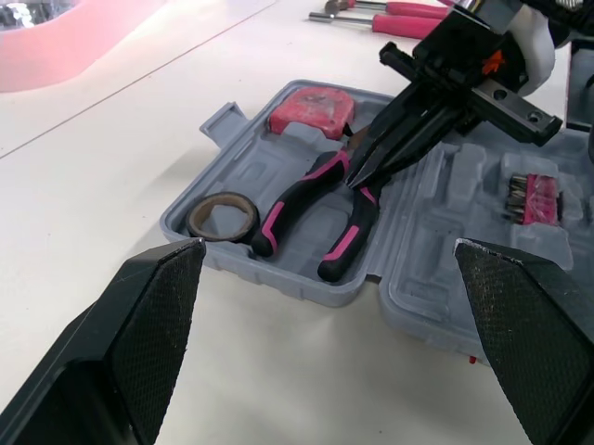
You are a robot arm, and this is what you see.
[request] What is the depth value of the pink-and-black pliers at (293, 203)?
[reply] 21.8 cm
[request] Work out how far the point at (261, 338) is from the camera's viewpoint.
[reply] 17.6 cm
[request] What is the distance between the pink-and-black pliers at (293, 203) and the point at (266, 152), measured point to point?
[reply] 6.9 cm
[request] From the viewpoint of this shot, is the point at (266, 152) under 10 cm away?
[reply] No
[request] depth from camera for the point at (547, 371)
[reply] 6.4 cm
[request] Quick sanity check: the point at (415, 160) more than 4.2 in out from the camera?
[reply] Yes
